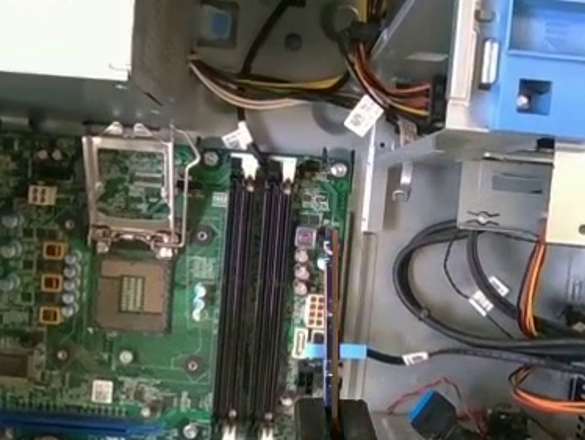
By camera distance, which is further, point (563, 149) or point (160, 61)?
point (160, 61)

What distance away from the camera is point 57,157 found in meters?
0.334

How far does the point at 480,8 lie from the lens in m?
0.204

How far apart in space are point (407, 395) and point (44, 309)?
0.215 metres

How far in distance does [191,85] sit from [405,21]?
0.135m

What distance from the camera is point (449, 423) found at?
31.1cm

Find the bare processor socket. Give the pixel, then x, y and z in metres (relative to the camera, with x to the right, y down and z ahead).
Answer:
[133, 290], at (-0.090, 0.040, 0.347)

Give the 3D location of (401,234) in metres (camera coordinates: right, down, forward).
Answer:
(0.064, 0.009, 0.366)

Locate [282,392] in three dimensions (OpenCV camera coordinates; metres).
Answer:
(-0.006, 0.099, 0.350)

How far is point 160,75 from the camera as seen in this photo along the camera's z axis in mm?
255

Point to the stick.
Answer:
[330, 382]

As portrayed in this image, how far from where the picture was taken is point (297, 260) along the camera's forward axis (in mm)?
341

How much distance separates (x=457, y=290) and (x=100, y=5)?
24.9 centimetres

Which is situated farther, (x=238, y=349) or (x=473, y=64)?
(x=238, y=349)

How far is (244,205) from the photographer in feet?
1.124

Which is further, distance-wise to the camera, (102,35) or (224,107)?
(224,107)

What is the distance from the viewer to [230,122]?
0.356m

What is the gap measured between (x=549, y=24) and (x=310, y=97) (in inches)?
6.41

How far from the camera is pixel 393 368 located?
1.206 ft
